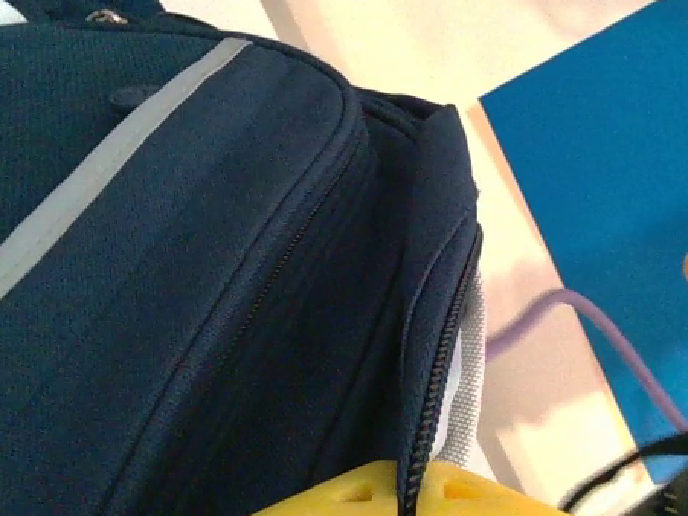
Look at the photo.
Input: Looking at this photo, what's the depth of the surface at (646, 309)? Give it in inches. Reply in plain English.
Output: The surface at (646, 309) appears at a camera distance of 20.9 in.
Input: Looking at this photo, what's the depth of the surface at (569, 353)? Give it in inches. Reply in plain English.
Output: The surface at (569, 353) appears at a camera distance of 22.7 in.
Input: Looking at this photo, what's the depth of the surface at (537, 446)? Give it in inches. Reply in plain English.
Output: The surface at (537, 446) appears at a camera distance of 24.5 in.
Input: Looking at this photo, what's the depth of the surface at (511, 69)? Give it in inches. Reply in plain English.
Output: The surface at (511, 69) appears at a camera distance of 21.0 in.
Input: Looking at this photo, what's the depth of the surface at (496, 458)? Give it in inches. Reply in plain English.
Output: The surface at (496, 458) appears at a camera distance of 25.0 in.
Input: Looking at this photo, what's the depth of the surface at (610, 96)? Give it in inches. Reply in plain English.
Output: The surface at (610, 96) appears at a camera distance of 19.6 in.
